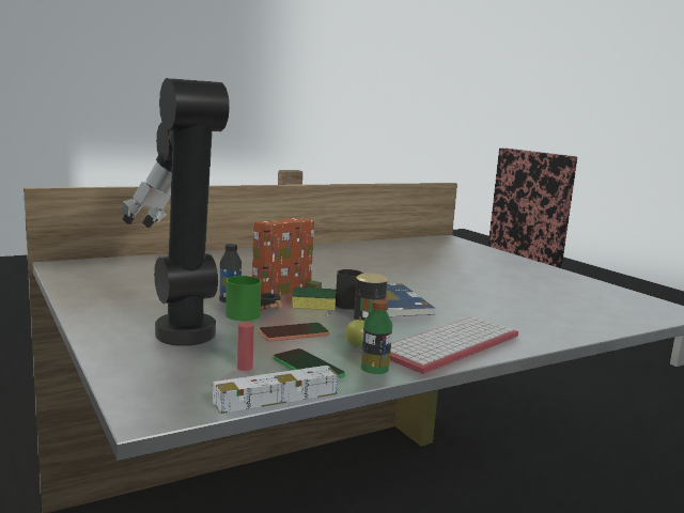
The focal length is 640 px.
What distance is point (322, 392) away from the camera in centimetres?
112.9

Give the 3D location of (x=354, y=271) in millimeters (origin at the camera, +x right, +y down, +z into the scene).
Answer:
(32, 40, 1667)

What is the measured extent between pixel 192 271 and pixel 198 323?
0.383 ft

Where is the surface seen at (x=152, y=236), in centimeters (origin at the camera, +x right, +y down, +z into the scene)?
(-60.7, -6.3, 204.9)

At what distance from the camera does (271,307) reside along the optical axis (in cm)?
157.3

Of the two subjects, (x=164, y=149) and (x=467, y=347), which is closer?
(x=467, y=347)

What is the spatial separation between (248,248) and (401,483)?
3.382 ft

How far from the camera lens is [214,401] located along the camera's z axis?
42.38 inches

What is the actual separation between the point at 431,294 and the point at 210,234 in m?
0.80

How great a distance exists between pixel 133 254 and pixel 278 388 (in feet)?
3.67

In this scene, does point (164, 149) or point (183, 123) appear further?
point (164, 149)

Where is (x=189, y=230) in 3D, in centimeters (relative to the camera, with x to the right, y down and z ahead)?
(-30.4, -5.2, 128.1)

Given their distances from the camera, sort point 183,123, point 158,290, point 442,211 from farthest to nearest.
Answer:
point 442,211 > point 158,290 > point 183,123

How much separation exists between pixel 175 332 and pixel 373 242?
1254 millimetres

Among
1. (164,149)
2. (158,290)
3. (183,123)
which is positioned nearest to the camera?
(183,123)

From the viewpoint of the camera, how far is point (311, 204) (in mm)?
2321

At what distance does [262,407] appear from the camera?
42.44 inches

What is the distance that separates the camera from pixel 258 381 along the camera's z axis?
1089 mm

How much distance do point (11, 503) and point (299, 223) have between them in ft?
4.58

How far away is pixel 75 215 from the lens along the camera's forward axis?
6.285 feet

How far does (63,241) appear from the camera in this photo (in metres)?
1.92

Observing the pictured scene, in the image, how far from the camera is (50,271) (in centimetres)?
179.7
